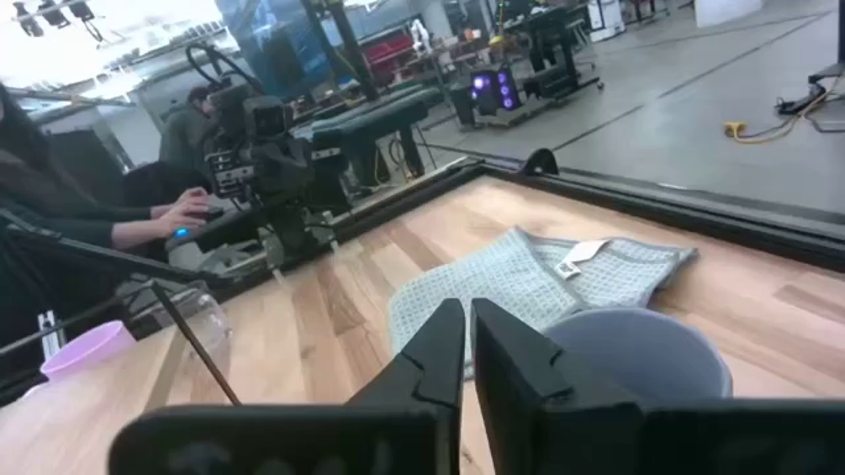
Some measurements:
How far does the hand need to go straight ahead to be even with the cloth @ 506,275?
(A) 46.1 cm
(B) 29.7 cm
B
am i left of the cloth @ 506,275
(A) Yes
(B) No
A
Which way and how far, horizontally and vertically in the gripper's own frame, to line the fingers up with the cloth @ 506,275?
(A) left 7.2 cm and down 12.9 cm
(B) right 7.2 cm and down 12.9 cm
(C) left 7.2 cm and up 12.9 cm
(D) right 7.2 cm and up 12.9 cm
B
